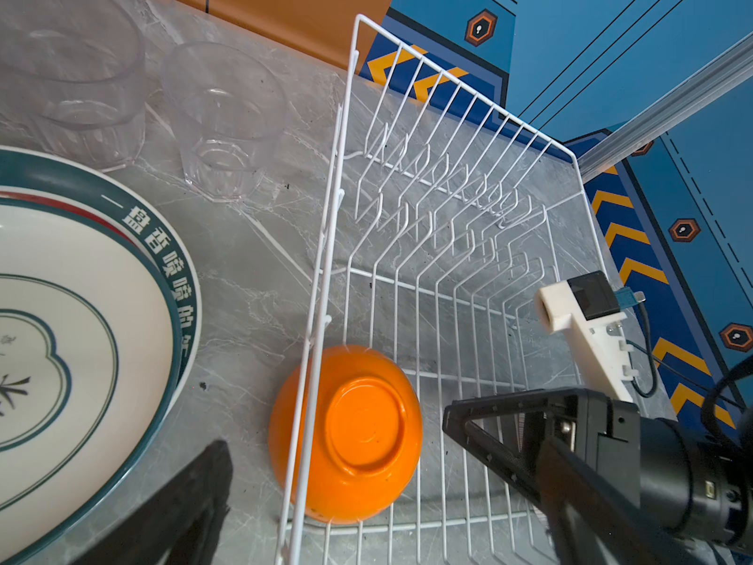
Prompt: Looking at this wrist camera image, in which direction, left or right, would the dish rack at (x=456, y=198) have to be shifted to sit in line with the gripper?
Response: left

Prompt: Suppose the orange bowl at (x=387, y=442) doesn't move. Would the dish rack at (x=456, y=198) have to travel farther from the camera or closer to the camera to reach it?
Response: closer

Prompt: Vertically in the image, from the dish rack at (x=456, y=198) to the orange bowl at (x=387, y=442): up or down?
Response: down

